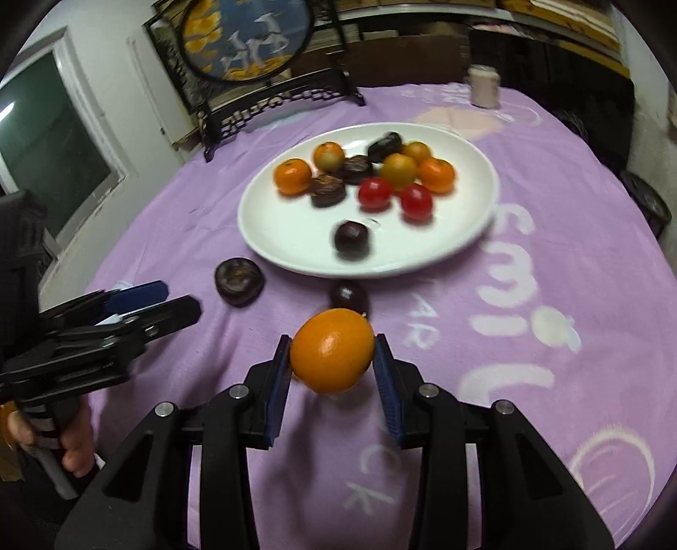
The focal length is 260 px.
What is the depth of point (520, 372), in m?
0.123
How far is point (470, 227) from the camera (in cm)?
16.9
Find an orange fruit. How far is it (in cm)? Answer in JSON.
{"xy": [332, 348], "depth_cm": 9.9}
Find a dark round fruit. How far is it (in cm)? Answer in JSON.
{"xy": [238, 277], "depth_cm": 20.2}
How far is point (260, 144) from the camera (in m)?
0.457
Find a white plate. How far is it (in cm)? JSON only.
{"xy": [292, 233], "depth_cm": 24.1}
